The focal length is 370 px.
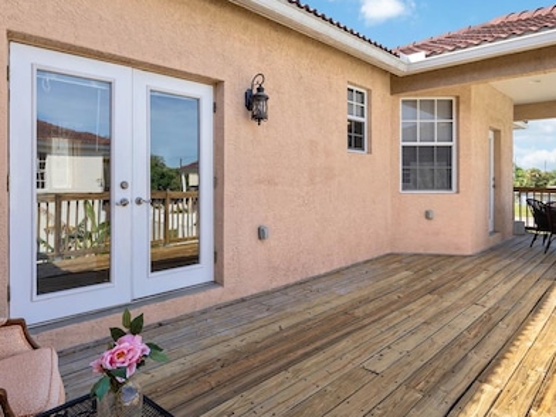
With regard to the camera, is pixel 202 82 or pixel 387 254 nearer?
pixel 202 82

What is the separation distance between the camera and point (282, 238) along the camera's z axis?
16.0 ft

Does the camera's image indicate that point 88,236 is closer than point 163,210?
Yes

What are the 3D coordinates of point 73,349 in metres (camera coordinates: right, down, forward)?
(-1.68, 1.14, 2.97)

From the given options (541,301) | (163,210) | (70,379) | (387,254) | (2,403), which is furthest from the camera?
(387,254)

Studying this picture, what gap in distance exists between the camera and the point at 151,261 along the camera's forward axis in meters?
3.64

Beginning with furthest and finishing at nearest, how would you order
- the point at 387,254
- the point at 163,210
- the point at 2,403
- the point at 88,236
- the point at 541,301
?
the point at 387,254
the point at 541,301
the point at 163,210
the point at 88,236
the point at 2,403

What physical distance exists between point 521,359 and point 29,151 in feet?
13.7

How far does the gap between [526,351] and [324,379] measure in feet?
5.91

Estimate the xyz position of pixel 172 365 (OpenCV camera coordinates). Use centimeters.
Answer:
(-81, 116, 283)

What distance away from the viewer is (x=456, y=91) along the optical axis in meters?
6.80

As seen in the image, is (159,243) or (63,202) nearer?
(63,202)

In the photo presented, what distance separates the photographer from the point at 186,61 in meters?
3.57

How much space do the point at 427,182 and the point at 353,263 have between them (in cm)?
223

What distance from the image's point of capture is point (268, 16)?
412cm

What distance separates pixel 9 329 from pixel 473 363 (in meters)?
3.21

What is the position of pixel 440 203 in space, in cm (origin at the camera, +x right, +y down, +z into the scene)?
(279, -13, 699)

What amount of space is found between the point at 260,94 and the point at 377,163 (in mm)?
3140

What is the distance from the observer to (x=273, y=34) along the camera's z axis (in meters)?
4.48

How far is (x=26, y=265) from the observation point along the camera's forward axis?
2.77m

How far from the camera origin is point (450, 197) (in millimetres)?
6963

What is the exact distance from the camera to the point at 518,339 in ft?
12.0

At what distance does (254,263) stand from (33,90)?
292 centimetres
